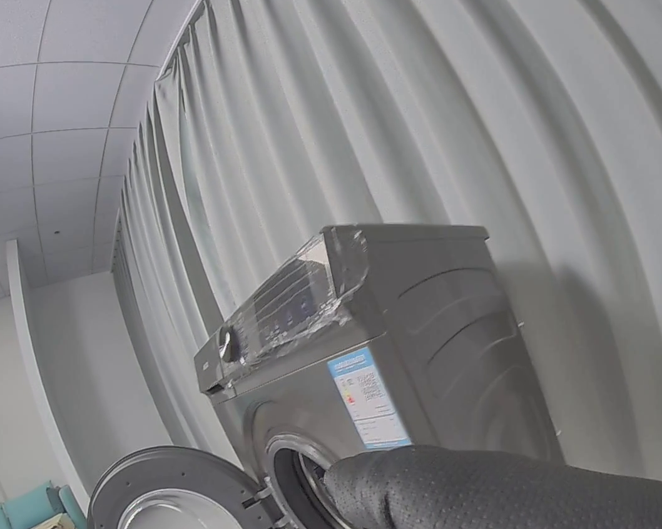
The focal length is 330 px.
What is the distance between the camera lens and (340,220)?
1.089 m

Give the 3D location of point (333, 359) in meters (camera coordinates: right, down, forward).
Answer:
(0.000, 0.102, 0.349)

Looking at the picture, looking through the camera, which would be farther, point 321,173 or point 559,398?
point 321,173

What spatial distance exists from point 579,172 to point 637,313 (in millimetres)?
352

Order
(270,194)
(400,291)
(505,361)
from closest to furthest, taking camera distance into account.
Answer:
(400,291), (505,361), (270,194)

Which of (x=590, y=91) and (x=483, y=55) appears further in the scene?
(x=483, y=55)

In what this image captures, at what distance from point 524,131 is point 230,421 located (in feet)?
3.009

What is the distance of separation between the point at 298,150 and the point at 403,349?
1103 mm

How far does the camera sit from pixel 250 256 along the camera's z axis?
60.20 inches

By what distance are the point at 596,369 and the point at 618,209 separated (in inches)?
15.58

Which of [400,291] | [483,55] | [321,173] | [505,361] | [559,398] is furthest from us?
[321,173]

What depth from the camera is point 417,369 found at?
0.326 m

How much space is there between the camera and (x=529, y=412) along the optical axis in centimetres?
43.8

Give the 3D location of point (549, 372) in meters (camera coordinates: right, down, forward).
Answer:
(0.521, 0.248, 0.635)

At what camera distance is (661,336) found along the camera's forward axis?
1.585ft

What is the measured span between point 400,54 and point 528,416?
972mm

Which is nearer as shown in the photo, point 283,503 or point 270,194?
point 283,503

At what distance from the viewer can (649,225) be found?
494 mm

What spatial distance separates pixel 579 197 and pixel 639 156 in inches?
6.59

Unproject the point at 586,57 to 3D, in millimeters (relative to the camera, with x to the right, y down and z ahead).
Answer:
(514, -514, 544)

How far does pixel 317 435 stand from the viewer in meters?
0.420

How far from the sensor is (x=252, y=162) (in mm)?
1460

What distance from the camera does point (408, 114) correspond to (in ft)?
2.975
